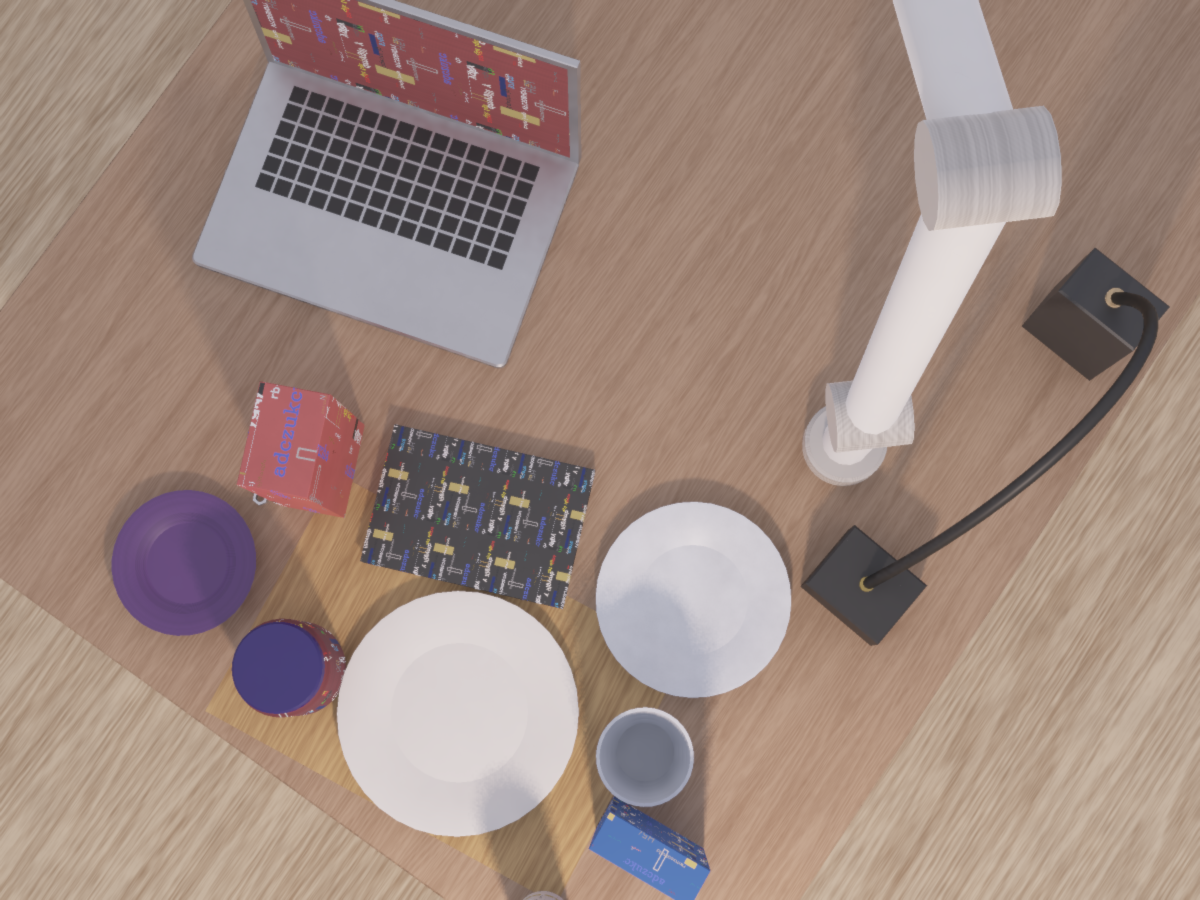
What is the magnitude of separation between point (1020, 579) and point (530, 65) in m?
1.128

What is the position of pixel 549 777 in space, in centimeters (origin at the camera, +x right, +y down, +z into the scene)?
(-4.7, 30.8, 153.2)

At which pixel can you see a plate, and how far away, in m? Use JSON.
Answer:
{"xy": [457, 713], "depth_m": 1.555}

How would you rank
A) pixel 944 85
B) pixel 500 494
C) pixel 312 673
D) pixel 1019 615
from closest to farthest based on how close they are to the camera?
1. pixel 944 85
2. pixel 312 673
3. pixel 500 494
4. pixel 1019 615

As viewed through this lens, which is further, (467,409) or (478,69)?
(467,409)

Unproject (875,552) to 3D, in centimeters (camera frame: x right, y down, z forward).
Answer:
(25.6, 9.5, 151.2)

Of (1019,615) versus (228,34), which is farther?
(1019,615)

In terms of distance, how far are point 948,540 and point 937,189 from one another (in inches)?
23.80

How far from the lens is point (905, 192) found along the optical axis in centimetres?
161.7

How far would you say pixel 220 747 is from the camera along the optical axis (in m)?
2.224

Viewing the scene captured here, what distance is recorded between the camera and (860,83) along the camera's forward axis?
163.5cm

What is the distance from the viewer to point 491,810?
1.532 metres

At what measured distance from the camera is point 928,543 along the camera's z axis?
1.422 metres

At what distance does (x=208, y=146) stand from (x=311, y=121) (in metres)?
0.110

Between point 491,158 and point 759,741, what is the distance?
24.72 inches

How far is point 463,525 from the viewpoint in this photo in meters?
1.568

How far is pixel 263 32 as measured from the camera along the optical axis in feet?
5.185

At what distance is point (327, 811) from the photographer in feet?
5.086
